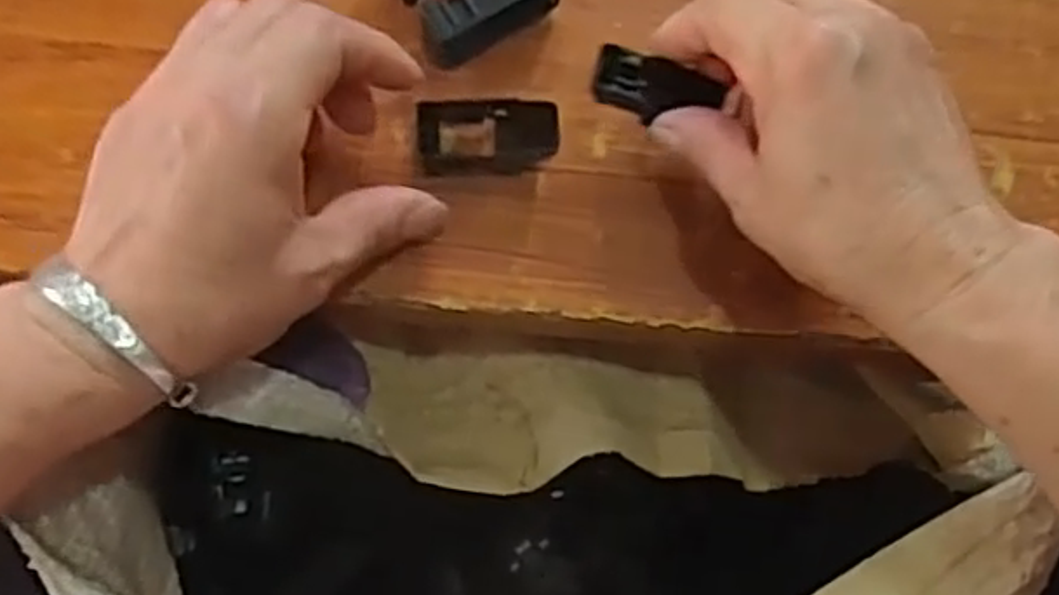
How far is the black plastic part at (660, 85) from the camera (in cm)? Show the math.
Edges: (594, 70), (723, 106)
True size ≈ 4.7 cm
Size in pixels = √((723 − 594)² + (106 − 70)²) = 134 px
Focal length ≈ 1050 px
Distance = focal length × true size ÷ size in pixels = 1050 × 4.7 ÷ 134 = 36.8 cm
